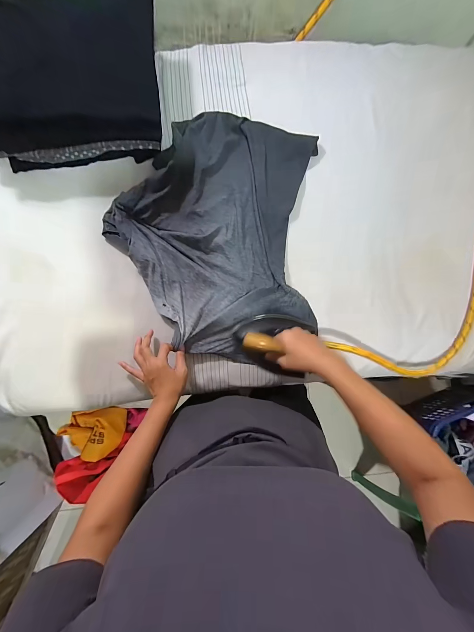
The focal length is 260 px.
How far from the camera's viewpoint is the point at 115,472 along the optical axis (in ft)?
1.293

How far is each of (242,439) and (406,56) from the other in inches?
32.94

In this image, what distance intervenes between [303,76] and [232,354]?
670 millimetres

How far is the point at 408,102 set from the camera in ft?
1.881

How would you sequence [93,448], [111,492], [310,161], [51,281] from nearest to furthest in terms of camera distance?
[111,492] → [51,281] → [310,161] → [93,448]

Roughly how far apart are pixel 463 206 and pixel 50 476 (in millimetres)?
1590

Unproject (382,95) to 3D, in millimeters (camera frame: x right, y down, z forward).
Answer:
(331, -502, 586)

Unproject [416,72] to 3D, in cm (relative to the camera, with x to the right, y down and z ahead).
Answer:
(38.7, -52.3, 55.2)

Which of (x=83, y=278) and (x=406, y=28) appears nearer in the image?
(x=83, y=278)

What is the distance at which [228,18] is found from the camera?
639 mm

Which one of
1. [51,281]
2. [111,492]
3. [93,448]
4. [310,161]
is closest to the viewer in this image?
[111,492]

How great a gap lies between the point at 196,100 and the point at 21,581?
140.6 cm

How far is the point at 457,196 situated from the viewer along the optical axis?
2.011 ft

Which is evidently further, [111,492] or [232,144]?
[232,144]

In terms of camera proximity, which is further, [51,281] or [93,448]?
[93,448]

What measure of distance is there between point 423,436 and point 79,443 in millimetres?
1176

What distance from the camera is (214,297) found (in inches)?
23.20

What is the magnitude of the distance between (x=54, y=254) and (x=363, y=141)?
0.768 metres

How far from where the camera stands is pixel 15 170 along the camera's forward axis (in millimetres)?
553

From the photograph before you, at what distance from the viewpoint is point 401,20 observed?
63.1 centimetres

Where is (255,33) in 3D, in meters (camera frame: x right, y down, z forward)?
(0.049, -0.735, 0.671)

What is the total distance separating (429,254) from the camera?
632 mm

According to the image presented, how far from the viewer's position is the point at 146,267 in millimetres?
560
